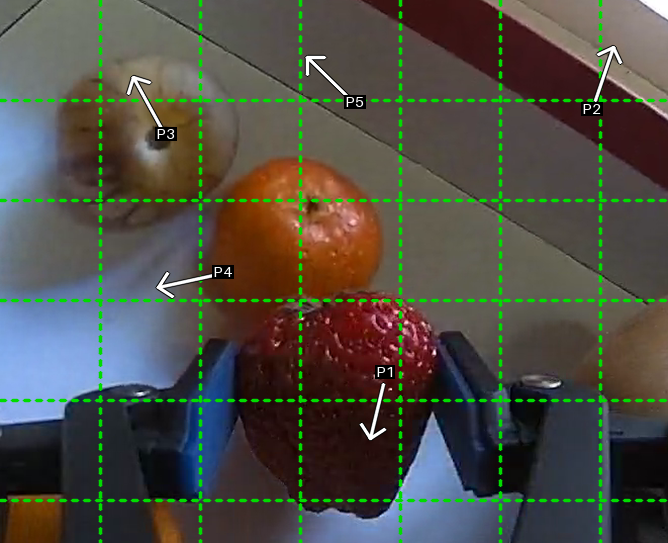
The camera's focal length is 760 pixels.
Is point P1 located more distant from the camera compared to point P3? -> no
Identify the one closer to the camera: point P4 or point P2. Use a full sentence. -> Between point P4 and point P2, the one more in the foreground is point P4.
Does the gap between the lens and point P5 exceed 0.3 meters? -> no
